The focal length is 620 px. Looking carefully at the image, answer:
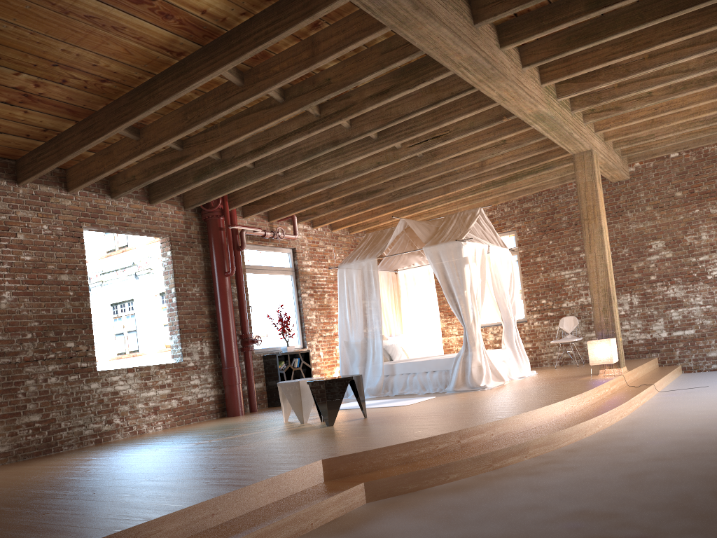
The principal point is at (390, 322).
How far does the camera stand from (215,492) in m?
3.81

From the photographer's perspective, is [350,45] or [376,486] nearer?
[376,486]

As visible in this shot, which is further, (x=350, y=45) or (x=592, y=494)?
(x=350, y=45)

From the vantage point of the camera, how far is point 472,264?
8890mm

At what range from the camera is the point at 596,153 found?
8728mm

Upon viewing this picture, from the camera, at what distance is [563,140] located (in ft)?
26.2

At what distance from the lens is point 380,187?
9.98 m

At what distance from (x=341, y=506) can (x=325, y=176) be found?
6.08 metres

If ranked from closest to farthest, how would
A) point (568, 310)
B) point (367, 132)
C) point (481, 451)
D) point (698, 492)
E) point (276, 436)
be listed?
point (698, 492) → point (481, 451) → point (276, 436) → point (367, 132) → point (568, 310)

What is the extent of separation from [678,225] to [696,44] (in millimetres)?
4458

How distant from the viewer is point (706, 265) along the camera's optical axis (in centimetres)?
1018

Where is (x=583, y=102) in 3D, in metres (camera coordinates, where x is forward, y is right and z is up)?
(7.67, 2.40, 2.73)

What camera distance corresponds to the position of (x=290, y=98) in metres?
6.37

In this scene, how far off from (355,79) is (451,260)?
3.40 meters

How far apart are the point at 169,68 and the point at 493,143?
191 inches

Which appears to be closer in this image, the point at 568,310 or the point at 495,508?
the point at 495,508

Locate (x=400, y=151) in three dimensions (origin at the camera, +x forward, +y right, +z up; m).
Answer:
(8.41, 0.14, 2.32)

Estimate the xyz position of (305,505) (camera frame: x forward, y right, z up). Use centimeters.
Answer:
(386, -52, -114)

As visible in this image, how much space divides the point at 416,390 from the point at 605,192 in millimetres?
5168

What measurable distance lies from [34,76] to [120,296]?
2279 cm

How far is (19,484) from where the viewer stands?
507 centimetres

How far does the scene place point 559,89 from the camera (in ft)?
23.7

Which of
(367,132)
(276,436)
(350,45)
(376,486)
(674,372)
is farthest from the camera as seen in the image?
(674,372)
